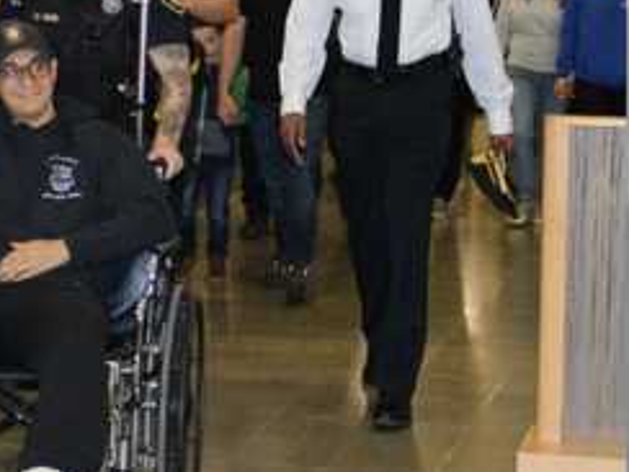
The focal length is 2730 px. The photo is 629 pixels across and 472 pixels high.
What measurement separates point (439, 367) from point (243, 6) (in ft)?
9.73

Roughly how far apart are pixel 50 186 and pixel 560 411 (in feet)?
4.22

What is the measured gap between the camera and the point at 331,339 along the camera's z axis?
936 centimetres

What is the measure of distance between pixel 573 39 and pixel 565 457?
6408 mm

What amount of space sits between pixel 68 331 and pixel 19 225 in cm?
45

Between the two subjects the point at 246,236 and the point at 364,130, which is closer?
the point at 364,130

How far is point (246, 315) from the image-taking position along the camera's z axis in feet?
32.7

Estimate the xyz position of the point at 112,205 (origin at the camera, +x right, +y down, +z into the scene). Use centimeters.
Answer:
(-46, -7, 613)

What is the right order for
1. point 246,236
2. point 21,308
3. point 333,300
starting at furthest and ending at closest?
point 246,236 > point 333,300 > point 21,308

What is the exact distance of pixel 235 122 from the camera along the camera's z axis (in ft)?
34.3

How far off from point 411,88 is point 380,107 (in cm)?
10

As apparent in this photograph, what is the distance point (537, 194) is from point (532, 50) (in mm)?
1181

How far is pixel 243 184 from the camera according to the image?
12991 mm

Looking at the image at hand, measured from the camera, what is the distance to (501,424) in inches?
303

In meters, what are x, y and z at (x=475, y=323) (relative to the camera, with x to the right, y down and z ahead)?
(0.58, 0.32, 9.90)

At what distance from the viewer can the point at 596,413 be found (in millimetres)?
5697

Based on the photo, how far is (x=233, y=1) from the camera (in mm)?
8620

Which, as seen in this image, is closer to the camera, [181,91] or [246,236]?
[181,91]

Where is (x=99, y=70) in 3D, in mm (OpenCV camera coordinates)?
(-546, -419, 6904)

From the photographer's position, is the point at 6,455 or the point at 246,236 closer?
the point at 6,455

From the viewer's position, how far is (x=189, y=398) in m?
6.38

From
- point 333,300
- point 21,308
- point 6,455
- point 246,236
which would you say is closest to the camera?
point 21,308

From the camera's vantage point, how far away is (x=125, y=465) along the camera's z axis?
570 cm
